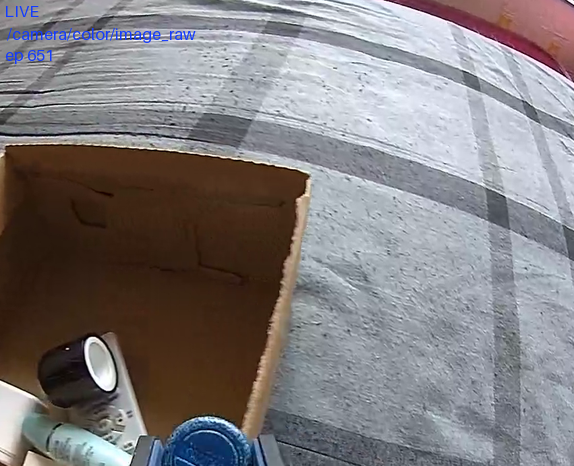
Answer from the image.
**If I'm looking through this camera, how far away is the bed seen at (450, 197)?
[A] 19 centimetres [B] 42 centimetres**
B

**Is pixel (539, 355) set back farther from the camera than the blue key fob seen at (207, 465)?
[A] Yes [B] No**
A

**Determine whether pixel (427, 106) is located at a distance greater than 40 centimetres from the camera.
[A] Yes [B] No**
A

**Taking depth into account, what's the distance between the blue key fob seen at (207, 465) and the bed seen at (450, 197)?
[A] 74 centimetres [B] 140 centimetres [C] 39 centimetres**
C

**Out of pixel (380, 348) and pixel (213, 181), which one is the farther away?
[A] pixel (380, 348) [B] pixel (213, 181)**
A

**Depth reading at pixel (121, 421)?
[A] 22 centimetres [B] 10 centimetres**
A

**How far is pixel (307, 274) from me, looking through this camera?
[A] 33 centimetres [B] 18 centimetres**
A

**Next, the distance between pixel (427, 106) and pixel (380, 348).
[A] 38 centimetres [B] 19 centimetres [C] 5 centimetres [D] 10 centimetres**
A

